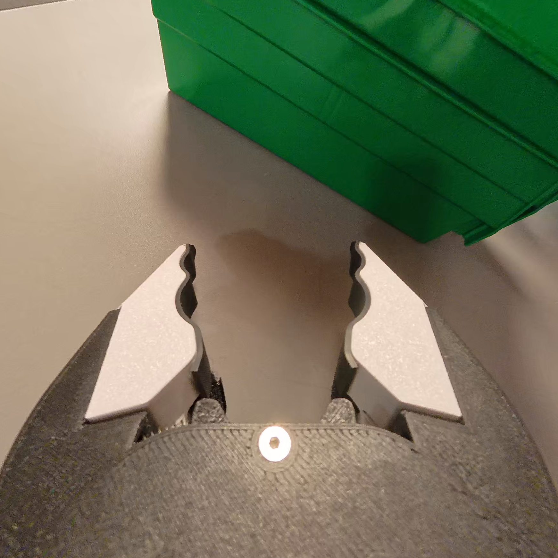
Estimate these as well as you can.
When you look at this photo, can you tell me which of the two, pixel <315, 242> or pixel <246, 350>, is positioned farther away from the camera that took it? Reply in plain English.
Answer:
I think pixel <315, 242>.
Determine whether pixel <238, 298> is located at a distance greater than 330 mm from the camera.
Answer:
No.
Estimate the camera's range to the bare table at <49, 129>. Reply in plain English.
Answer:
It's roughly 168 mm from the lens.
